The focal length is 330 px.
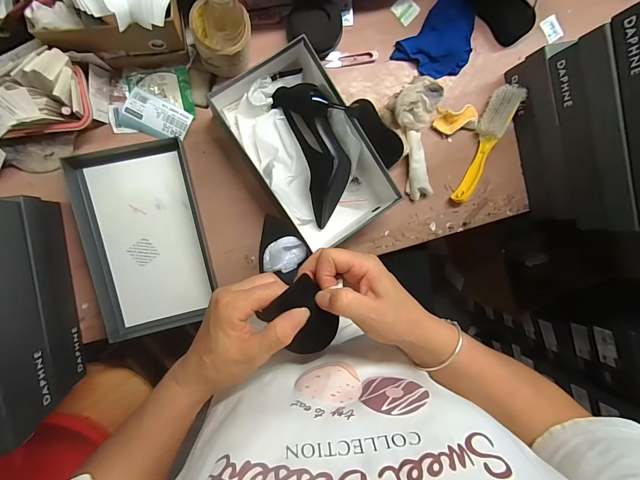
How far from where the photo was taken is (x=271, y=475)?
0.206 m

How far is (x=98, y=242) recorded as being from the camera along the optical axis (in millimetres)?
526

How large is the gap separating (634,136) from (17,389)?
34.24 inches

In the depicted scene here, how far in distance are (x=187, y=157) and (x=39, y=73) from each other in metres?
0.218

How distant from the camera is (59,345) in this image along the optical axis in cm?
46.6

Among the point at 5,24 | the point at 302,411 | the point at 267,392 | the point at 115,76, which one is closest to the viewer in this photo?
the point at 302,411

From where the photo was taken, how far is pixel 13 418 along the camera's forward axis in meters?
0.363

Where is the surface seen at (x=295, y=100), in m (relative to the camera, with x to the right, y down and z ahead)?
(-0.042, -0.224, 0.526)

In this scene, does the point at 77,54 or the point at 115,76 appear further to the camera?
the point at 115,76

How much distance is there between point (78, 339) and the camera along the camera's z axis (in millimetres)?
517

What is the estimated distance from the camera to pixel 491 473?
210mm

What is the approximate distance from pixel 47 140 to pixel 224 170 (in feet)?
0.902

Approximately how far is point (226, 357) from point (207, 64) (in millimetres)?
482

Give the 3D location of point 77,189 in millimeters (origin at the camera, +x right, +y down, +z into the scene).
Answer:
(-392, -81, 504)

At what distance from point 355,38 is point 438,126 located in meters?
0.220

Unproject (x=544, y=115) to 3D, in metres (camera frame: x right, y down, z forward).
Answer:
(0.389, -0.218, 0.601)

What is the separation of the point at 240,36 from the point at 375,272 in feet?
1.409

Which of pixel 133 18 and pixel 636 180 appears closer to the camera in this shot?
pixel 133 18

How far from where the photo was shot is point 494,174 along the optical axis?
0.656 meters

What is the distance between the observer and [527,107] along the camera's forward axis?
634mm

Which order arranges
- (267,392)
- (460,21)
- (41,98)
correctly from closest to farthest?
(267,392)
(41,98)
(460,21)

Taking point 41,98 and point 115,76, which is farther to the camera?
point 115,76

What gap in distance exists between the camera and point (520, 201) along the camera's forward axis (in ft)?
2.242
